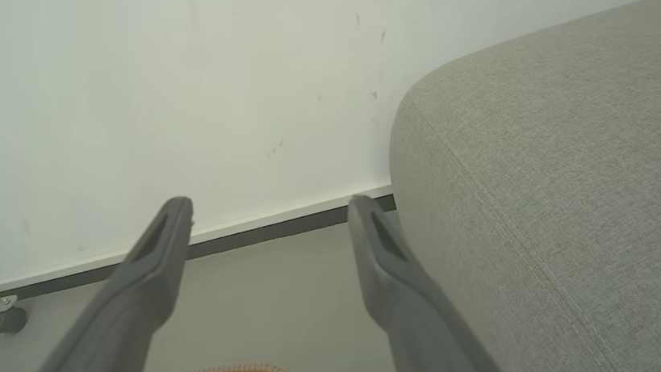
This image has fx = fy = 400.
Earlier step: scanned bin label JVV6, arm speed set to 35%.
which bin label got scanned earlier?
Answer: JVV6
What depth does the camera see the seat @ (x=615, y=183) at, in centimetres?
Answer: 27 centimetres, roughly.
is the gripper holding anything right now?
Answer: No, it's empty.
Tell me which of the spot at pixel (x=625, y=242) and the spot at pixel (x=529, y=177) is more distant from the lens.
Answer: Farther: the spot at pixel (x=529, y=177)
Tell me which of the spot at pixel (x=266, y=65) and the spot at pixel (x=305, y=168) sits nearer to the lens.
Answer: Should be the spot at pixel (x=266, y=65).
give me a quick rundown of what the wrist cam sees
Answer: Two grey gripper fingers are open over a plain grey floor, facing a scuffed white wall with a dark strip along its base. A large rounded grey upholstered piece takes up the right side. The edge of something tan or orange just shows at the bottom, and a small dark caster-like part is at the far left.
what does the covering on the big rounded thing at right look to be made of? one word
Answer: Fabric
